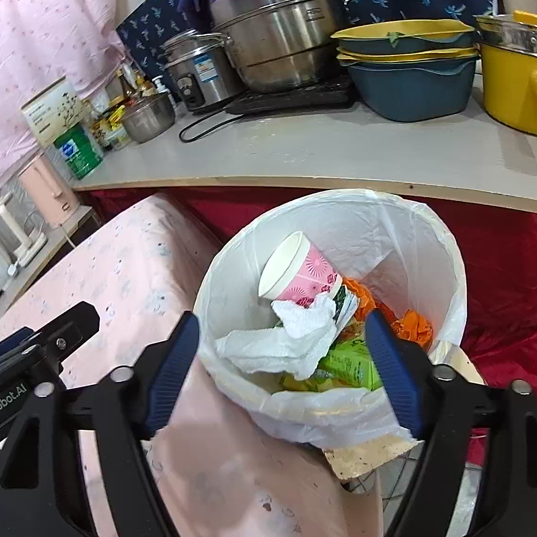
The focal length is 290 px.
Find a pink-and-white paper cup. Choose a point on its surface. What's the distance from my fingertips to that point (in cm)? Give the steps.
Where the fingertips would meet: pixel (284, 322), depth ≈ 12.9 cm
Pink-and-white paper cup: pixel (297, 273), depth ≈ 32.6 cm
Forward = object depth − fingertip depth = 32.6 − 12.9 = 19.7 cm
Right of the fingertips ≈ 1.6 cm
Down from the fingertips ≈ -0.1 cm
Straight-line distance = √(forward² + right² + down²) = √(19.7² + 1.6² + (-0.1)²) = 19.8 cm
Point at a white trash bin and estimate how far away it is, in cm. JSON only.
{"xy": [388, 241], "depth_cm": 32.4}
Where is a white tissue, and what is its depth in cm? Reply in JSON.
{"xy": [294, 347], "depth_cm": 26.1}
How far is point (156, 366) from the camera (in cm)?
7.6
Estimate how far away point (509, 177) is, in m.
0.237
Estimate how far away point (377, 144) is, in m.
0.353
